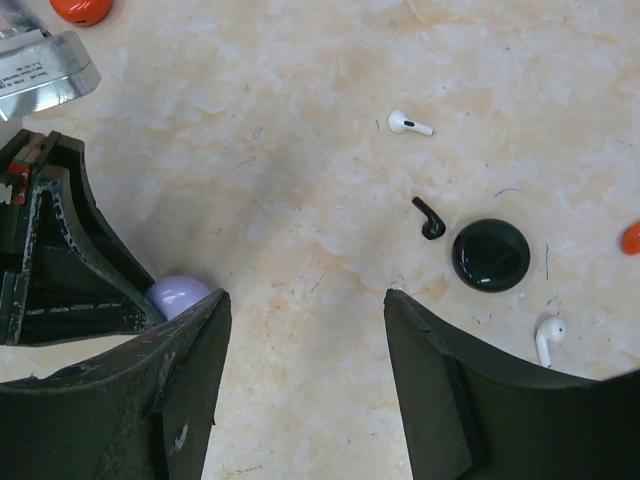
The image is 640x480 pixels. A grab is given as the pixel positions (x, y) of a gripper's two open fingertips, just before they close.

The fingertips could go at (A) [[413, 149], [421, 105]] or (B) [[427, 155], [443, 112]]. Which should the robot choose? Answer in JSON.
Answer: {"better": "A", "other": "slips"}

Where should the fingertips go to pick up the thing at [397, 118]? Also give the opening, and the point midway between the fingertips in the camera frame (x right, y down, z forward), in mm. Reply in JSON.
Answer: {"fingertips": [[403, 148], [417, 105]], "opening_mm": 34, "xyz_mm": [66, -84, 284]}

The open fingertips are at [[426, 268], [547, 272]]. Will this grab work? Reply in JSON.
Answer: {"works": true}

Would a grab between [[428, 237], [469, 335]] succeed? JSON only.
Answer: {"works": false, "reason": "slips"}

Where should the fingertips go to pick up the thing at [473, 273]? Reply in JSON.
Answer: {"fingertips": [[468, 208], [503, 307]]}

